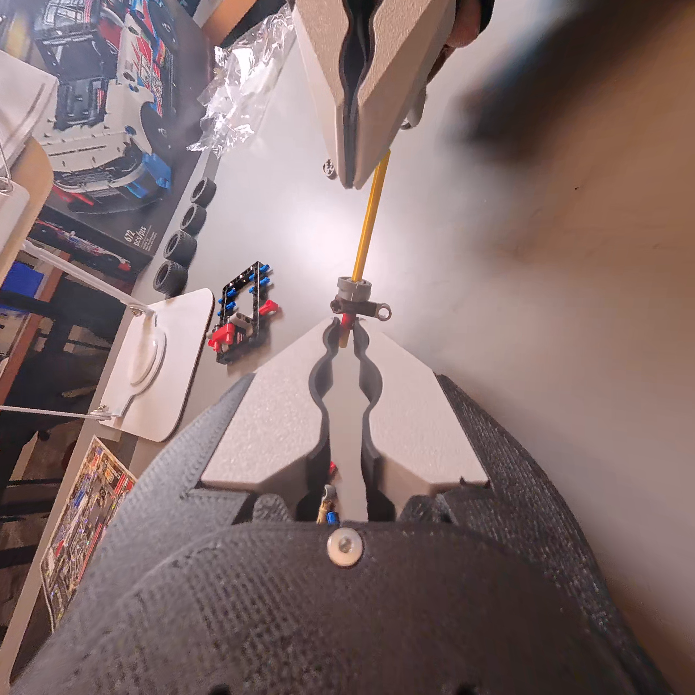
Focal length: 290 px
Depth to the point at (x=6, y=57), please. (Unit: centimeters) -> About 26.1 cm from the camera.
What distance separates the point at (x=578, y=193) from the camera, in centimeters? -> I'd say 13.9 cm.
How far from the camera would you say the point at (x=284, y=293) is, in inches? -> Around 9.8 in.
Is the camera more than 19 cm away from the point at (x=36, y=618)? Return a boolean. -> true
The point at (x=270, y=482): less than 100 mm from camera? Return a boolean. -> true
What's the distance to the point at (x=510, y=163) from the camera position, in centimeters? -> Roughly 16.4 cm.
